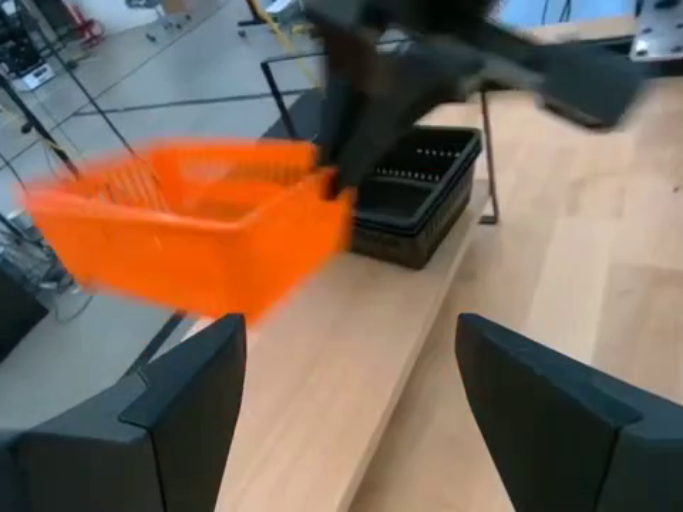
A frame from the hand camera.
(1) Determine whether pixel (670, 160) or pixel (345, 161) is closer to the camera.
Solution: pixel (345, 161)
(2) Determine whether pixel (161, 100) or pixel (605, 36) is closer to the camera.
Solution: pixel (605, 36)
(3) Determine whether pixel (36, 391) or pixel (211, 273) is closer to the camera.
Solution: pixel (211, 273)
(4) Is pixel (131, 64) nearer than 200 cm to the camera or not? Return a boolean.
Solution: false
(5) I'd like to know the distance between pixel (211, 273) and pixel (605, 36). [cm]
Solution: roughly 64.8 cm
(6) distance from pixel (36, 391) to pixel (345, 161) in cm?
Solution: roughly 229.6 cm
